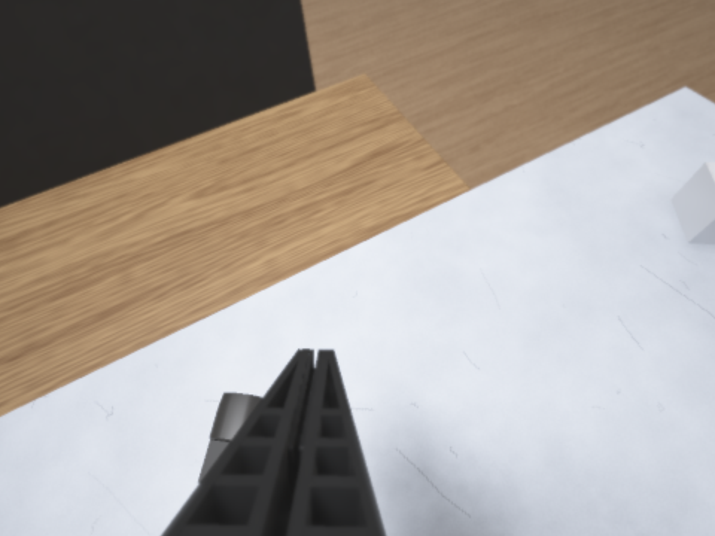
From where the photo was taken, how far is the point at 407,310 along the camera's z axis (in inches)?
8.11

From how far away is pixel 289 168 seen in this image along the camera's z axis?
265 mm

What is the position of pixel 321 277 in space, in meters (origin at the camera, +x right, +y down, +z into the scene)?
(-0.020, 0.005, 0.219)

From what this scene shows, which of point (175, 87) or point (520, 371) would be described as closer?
point (520, 371)

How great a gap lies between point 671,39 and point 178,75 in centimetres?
187.1

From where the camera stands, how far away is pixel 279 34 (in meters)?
0.425

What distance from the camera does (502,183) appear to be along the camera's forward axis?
24.6cm

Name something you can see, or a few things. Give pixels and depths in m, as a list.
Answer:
- block [706, 204]: 0.204 m

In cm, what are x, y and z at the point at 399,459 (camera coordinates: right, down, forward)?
(1.8, 8.2, 17.1)

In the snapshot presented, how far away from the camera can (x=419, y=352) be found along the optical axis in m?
0.194

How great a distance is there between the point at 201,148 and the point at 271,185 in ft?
0.223

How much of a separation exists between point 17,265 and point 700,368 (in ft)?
1.213

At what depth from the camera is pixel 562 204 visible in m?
0.235

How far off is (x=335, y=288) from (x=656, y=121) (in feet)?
0.795

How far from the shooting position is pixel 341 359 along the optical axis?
0.195 metres

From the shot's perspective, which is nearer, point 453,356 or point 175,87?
point 453,356

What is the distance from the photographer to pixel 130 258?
0.770ft

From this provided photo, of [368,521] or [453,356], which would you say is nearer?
[368,521]
